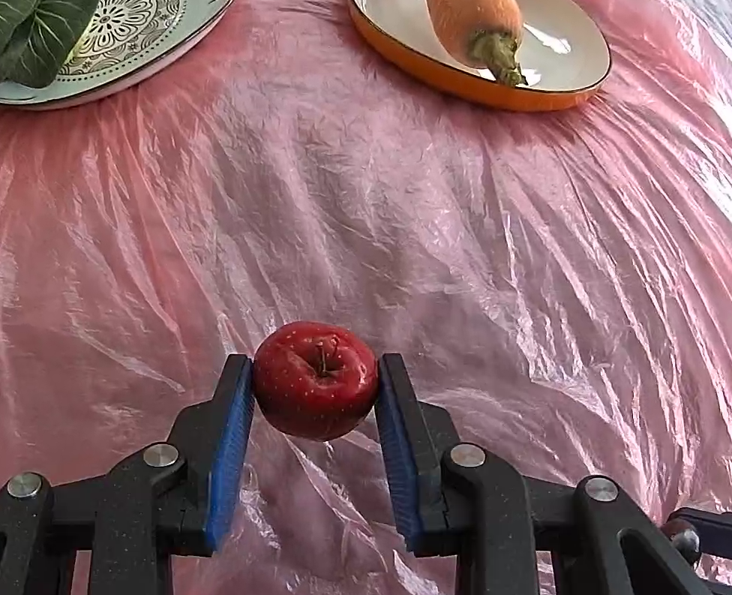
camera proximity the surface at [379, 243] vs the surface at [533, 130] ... The surface at [379, 243].
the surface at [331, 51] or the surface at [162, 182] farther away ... The surface at [331, 51].
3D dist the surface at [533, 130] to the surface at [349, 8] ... 123 millimetres.
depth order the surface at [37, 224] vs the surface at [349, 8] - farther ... The surface at [349, 8].
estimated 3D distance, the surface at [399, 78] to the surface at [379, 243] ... 103 millimetres.
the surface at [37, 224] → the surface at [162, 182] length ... 54 millimetres.
